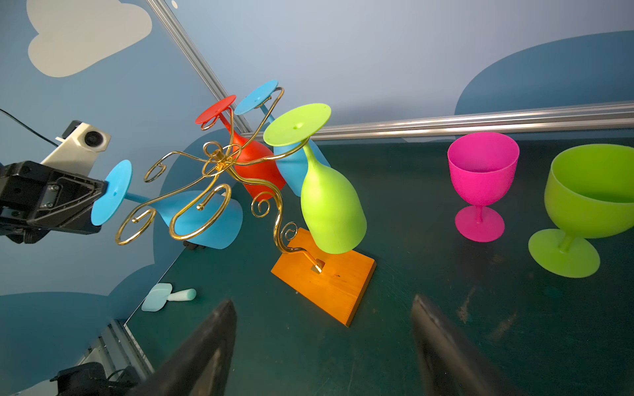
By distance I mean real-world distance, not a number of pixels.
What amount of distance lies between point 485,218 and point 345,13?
484 mm

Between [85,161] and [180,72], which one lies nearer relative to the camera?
[85,161]

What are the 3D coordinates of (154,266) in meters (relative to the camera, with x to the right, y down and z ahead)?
(-0.557, 0.270, 0.751)

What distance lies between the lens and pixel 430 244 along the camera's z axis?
0.428m

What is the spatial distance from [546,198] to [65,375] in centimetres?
78.1

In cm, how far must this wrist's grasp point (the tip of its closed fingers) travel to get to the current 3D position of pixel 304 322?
39.0

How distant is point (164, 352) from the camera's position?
0.520 m

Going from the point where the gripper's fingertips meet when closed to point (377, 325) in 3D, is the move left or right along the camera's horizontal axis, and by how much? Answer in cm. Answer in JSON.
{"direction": "right", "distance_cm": 9.9}

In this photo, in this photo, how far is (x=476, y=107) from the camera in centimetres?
49.5

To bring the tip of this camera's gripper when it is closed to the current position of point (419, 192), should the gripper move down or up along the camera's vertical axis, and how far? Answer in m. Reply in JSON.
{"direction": "up", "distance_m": 0.025}

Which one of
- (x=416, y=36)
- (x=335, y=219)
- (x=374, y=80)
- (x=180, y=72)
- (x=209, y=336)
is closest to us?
(x=209, y=336)

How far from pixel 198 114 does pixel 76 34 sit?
33.3 cm

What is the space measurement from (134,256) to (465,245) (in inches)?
35.85

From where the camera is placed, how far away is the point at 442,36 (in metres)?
0.435

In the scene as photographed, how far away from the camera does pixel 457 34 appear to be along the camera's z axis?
1.389 ft

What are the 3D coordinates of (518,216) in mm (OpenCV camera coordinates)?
(354, 59, 395)

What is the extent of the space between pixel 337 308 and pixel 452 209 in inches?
11.48

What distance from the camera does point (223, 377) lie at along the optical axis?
3.26 inches

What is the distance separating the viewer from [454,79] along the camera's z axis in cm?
47.8

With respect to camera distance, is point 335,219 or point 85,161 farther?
point 85,161

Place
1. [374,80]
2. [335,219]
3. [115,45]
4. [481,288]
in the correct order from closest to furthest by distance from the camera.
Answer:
1. [335,219]
2. [481,288]
3. [374,80]
4. [115,45]

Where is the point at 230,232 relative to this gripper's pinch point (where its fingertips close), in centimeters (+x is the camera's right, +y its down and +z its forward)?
(-13.7, 2.4, 25.1)

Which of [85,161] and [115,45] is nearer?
[85,161]

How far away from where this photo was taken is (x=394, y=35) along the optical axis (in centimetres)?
47.2

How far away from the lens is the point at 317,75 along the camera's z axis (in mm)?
627

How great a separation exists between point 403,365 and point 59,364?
0.887 meters

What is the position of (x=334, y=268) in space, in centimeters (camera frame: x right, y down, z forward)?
(3.1, 16.7, 45.8)
